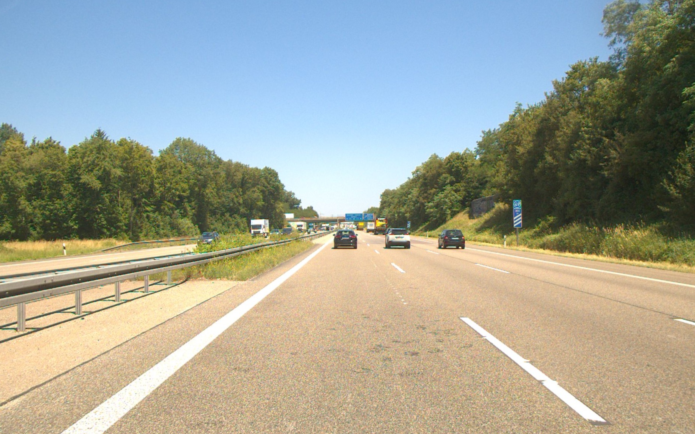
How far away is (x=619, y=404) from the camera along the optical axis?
5.66m

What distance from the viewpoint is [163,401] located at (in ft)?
18.8

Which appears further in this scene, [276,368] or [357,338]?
[357,338]

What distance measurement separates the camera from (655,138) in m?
37.4

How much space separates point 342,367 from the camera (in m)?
7.10

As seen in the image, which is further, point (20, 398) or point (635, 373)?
point (635, 373)

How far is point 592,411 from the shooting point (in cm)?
539

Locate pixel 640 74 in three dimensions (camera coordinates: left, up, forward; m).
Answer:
(-21.41, 9.93, 47.04)

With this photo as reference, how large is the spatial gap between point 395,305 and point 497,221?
6812 centimetres

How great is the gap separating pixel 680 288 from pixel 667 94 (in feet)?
76.5

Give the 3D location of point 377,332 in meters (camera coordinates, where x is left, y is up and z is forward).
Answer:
(-0.44, -1.62, 9.48)

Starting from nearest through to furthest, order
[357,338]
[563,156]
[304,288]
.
[357,338] → [304,288] → [563,156]

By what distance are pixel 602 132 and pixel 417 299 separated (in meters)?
37.3

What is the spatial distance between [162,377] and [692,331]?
25.2 feet

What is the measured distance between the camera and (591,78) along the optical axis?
51.3 meters

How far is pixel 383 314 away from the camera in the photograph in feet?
38.2

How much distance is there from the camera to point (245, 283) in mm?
17871

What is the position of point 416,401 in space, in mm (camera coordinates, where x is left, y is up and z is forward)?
(-605, -1551, 5703)

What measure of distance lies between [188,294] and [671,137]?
102 feet

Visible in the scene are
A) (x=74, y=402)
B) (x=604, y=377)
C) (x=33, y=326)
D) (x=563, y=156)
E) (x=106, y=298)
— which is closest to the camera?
(x=74, y=402)

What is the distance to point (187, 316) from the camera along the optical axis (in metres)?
11.3

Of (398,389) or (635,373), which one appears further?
(635,373)

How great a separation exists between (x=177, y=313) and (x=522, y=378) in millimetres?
6971
